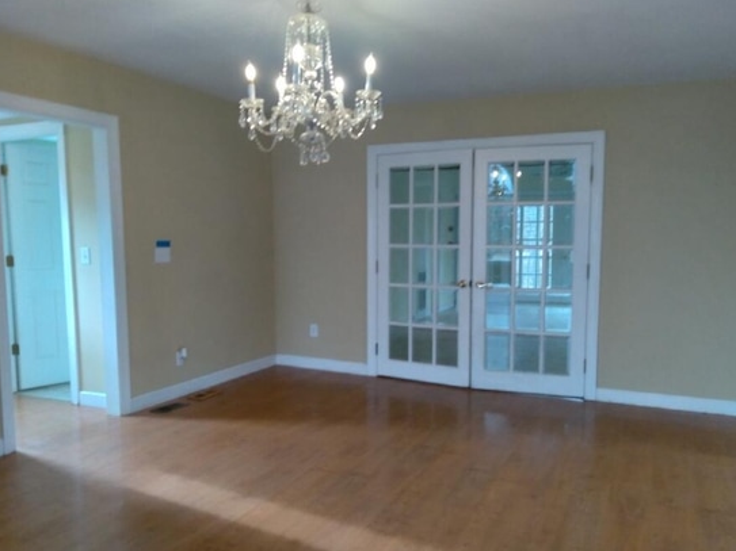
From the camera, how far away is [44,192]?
516 cm

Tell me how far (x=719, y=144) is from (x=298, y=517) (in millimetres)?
3826

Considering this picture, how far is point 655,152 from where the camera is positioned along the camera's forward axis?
14.7 ft

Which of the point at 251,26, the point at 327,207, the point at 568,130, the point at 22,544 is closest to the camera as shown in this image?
the point at 22,544

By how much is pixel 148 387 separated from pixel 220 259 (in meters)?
1.27

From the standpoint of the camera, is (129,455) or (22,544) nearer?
(22,544)

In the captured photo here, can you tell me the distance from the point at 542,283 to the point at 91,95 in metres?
3.56

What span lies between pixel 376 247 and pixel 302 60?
2.81 meters

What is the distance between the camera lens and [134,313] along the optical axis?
4.39 meters

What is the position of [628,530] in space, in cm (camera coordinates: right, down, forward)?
(117, 114, 266)

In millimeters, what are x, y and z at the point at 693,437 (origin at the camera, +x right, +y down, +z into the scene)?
(2119, 1060, 3877)

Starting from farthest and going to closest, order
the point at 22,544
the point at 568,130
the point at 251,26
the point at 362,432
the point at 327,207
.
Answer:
the point at 327,207, the point at 568,130, the point at 362,432, the point at 251,26, the point at 22,544

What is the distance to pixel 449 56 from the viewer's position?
12.6 ft

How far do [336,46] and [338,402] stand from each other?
260 cm

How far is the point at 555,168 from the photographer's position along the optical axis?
4.77 metres

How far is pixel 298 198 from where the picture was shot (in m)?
5.80

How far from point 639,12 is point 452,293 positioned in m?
2.66

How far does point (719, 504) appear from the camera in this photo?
2.92 metres

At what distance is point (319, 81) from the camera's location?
118 inches

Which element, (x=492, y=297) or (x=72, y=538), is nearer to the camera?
(x=72, y=538)

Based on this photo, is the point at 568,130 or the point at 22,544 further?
the point at 568,130

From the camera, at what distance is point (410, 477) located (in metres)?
3.24

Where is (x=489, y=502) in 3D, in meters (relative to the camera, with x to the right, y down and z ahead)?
(0.60, 1.13, 2.93)
